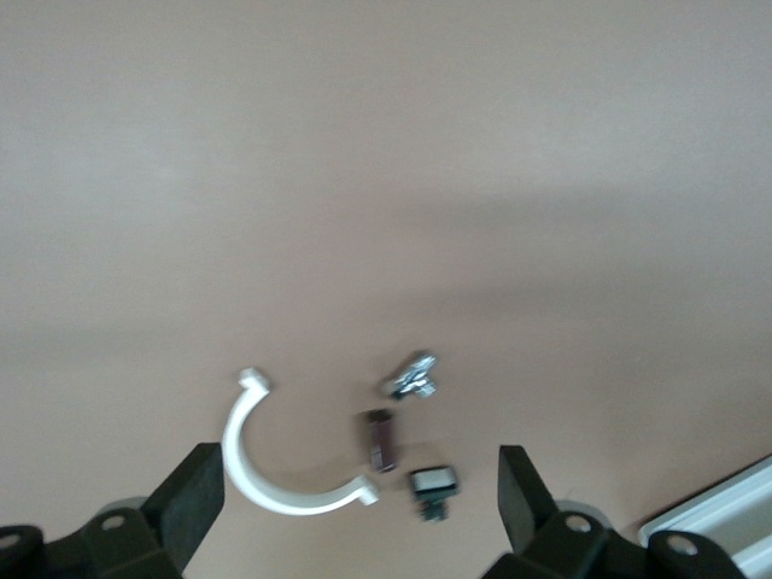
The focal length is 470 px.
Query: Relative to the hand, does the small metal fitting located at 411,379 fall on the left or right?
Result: right
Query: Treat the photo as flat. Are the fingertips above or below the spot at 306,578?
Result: above
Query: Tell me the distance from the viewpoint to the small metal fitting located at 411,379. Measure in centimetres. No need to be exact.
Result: around 48 centimeters
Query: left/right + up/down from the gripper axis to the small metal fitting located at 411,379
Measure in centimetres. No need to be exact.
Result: 3 centimeters right, 5 centimeters down
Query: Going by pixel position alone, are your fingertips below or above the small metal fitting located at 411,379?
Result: below
